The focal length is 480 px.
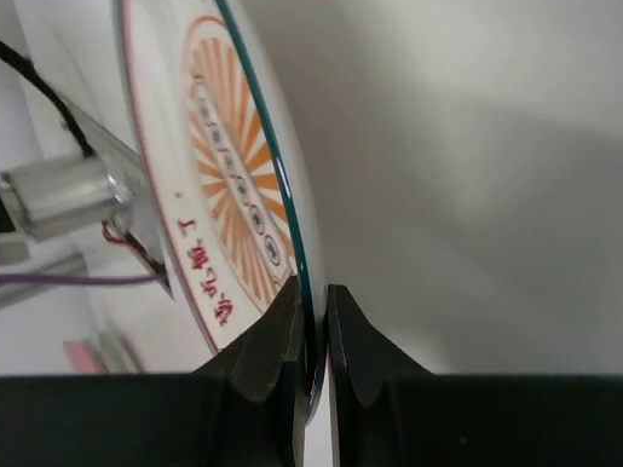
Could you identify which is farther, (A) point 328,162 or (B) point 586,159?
(A) point 328,162

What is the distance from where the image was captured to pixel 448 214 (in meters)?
0.144

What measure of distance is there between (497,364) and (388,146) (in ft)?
0.259

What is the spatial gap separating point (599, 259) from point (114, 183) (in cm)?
38.4

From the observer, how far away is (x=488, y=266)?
0.459ft

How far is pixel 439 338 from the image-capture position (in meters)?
0.169

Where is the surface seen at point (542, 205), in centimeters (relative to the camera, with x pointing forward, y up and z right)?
(11.8, 0.7, 5.9)

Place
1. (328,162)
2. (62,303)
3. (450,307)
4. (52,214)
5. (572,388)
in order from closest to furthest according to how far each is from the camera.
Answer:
(572,388) → (450,307) → (328,162) → (52,214) → (62,303)

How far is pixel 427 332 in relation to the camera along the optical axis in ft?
0.570

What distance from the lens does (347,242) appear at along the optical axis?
189mm

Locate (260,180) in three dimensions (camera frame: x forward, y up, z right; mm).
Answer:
(173, 19, -18)

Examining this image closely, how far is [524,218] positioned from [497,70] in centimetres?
3.9

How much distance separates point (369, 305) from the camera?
195 millimetres

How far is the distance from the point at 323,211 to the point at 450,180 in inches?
2.62

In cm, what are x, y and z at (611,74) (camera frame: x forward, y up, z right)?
(9.6, 3.3, 6.2)

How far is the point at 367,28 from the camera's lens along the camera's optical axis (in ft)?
0.459

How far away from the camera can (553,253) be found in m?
0.122

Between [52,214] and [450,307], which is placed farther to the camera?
[52,214]

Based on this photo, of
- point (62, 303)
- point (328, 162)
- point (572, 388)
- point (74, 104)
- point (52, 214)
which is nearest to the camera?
point (572, 388)

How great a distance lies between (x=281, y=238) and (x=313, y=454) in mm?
180

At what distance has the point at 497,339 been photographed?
0.149 m

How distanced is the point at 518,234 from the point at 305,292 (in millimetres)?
60

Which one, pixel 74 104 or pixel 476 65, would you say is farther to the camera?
pixel 74 104
